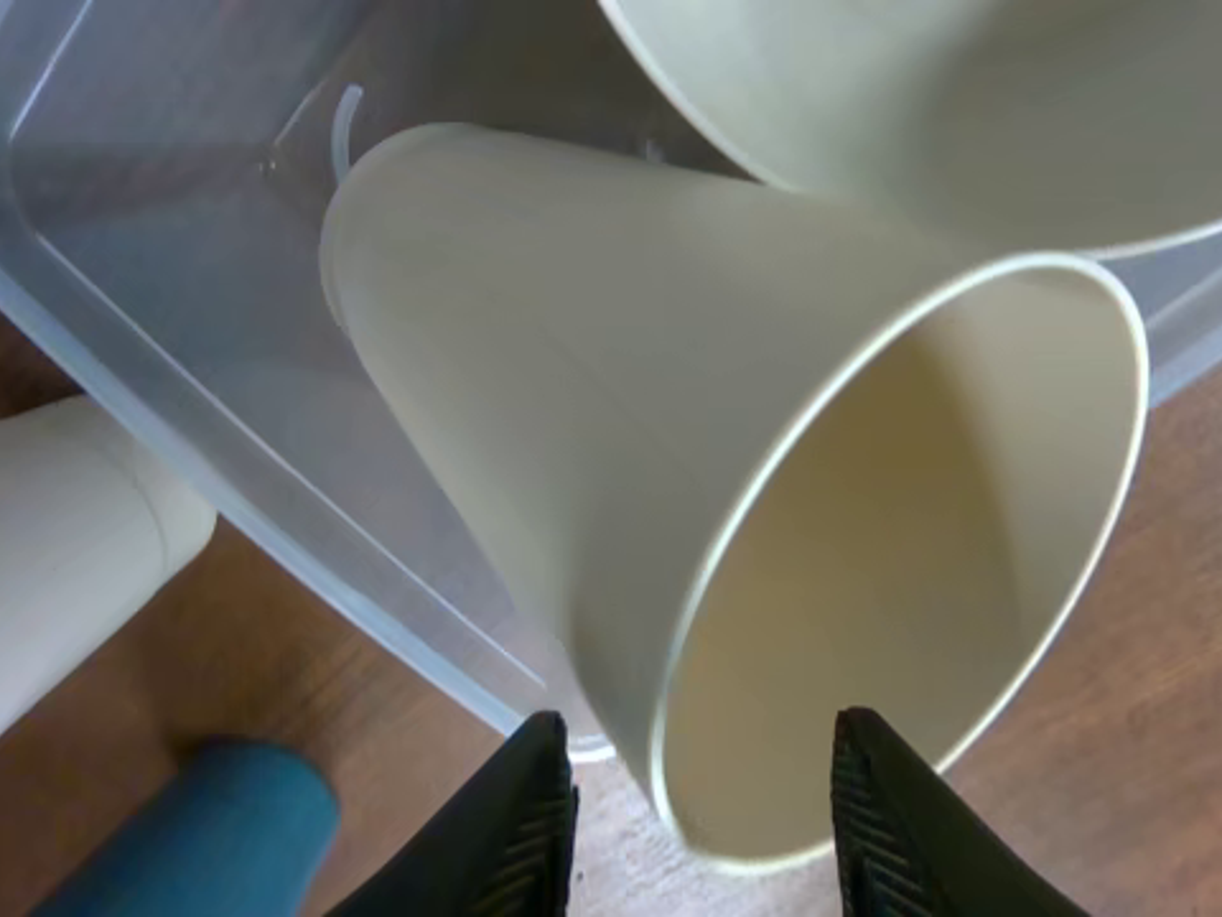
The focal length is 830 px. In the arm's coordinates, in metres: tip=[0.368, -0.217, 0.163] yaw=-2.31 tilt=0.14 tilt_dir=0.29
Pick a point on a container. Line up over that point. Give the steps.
Container: at (92, 250)
Spot straight below the gripper: (774, 363)
Offset right in the image ~ -0.148 m
Offset up in the image ~ 0.040 m
Image right, in the arm's axes = (cos(yaw), sin(yaw)) = (cos(-2.31), sin(-2.31)) = (-0.674, -0.739)
Image up, in the arm's axes = (-sin(yaw), cos(yaw)) = (0.739, -0.674)
Move = offset right * image right + offset up * image up = -0.148 * (-0.674, -0.739) + 0.040 * (0.739, -0.674) = (0.129, 0.082) m
New position = tip + move = (0.368, -0.217) + (0.129, 0.082) = (0.497, -0.135) m
Distance to move = sqrt(0.129**2 + 0.082**2) = 0.153 m
Lined up already (within 0.02 m)? 0.153 >= 0.02, so no
